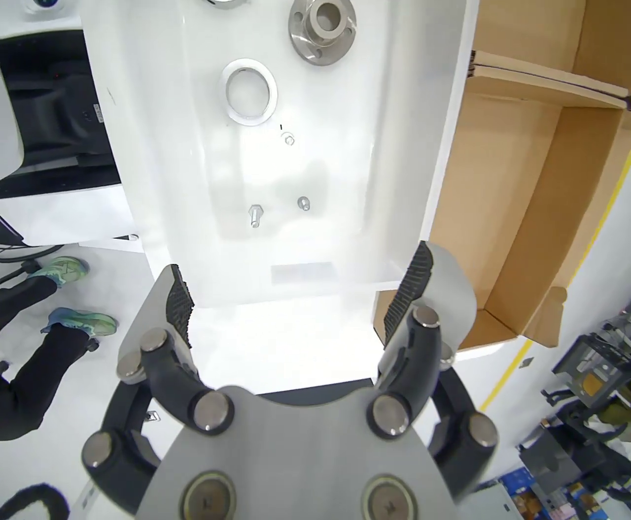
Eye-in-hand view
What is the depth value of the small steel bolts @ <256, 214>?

247mm

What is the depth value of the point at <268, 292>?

197mm

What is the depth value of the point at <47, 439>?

1578mm

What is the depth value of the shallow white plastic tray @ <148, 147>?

213mm

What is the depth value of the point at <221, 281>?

290mm

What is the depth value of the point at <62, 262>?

897mm

